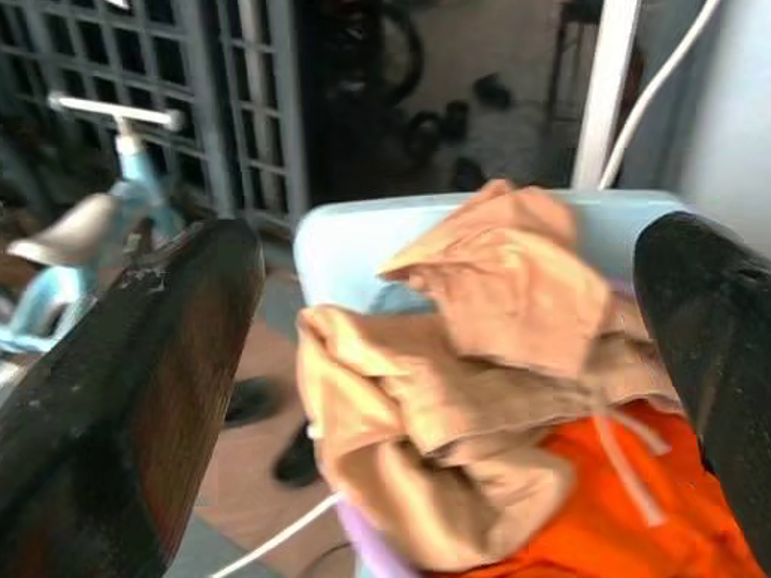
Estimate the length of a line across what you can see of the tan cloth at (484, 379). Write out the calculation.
Actual size ≈ 23.7 cm
Opposite edges: (332, 483), (610, 294)
Size in pixels = √((610 - 332)² + (483 - 294)²) = 336 px
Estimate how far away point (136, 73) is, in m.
1.326
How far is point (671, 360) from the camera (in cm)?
9.0
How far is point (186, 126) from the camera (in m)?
1.335
